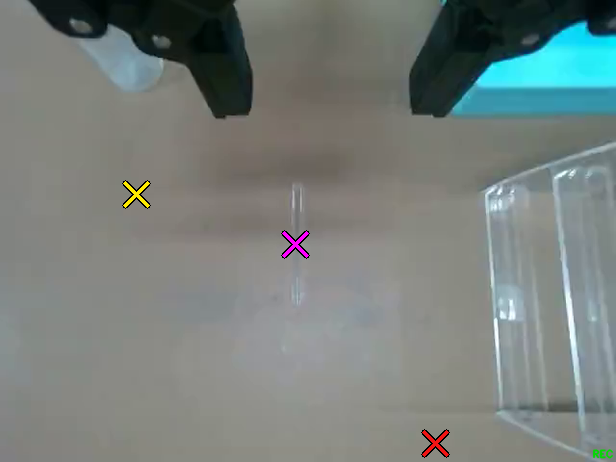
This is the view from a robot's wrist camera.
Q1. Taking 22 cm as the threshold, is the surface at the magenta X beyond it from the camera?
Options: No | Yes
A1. Yes

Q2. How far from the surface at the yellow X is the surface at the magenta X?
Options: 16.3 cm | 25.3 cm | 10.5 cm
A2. 25.3 cm

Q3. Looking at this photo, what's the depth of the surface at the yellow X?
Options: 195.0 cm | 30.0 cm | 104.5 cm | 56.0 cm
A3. 56.0 cm

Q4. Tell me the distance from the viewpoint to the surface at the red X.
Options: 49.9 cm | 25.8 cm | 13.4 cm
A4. 49.9 cm

